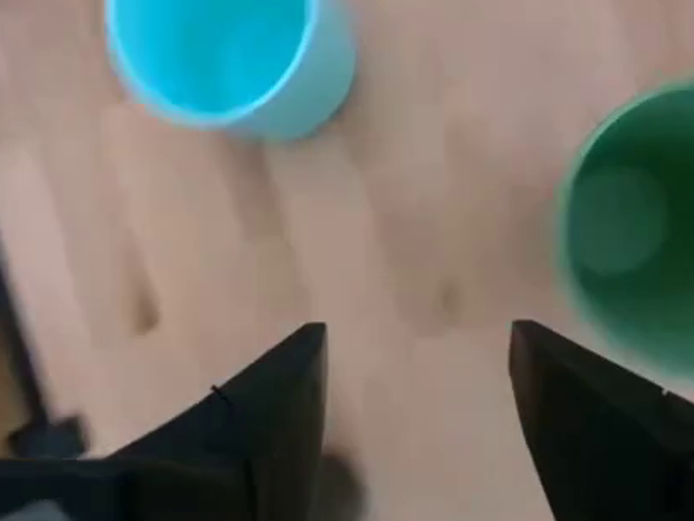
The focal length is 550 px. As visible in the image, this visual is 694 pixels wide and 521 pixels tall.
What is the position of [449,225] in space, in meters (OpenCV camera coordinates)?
(0.053, -0.018, 0.280)

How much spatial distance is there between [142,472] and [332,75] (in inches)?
8.72

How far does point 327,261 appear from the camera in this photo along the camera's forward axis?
298mm

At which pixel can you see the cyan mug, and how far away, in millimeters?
(227, 26), 268 millimeters

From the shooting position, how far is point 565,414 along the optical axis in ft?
0.27

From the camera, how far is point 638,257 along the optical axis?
10.14 inches

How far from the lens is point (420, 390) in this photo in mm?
292

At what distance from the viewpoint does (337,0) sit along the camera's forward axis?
0.784 feet

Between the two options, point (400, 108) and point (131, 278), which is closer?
point (400, 108)

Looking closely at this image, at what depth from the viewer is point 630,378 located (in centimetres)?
7.7

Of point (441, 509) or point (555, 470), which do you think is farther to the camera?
point (441, 509)

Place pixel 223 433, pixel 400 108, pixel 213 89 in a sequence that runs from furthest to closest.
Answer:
pixel 400 108, pixel 213 89, pixel 223 433

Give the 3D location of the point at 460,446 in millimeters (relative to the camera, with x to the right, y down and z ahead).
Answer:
(60, 98, 290)

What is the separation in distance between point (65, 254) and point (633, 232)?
0.32 m

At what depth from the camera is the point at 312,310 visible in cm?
30.3

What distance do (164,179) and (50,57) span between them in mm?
103

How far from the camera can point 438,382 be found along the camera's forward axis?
289 mm

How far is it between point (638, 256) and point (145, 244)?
0.870 ft
